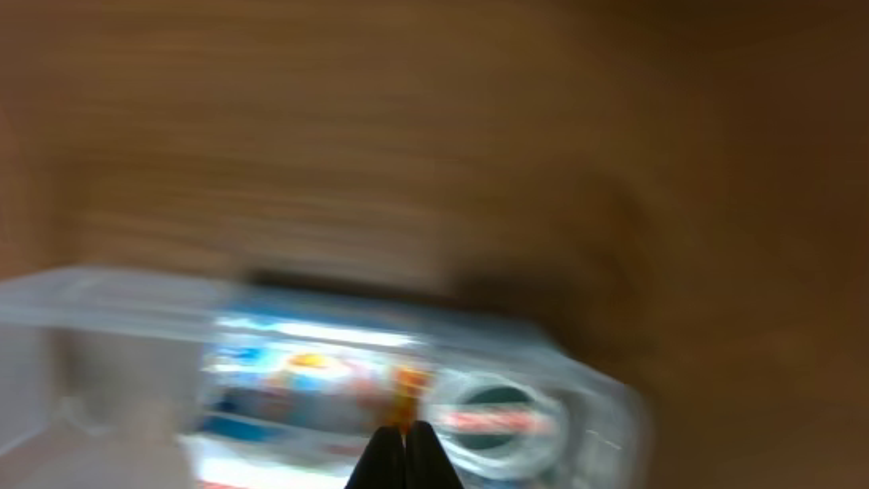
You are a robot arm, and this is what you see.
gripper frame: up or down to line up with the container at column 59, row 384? down
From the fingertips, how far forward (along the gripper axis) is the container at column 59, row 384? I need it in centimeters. 19.1
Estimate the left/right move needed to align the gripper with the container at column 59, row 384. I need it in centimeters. left: 21.8
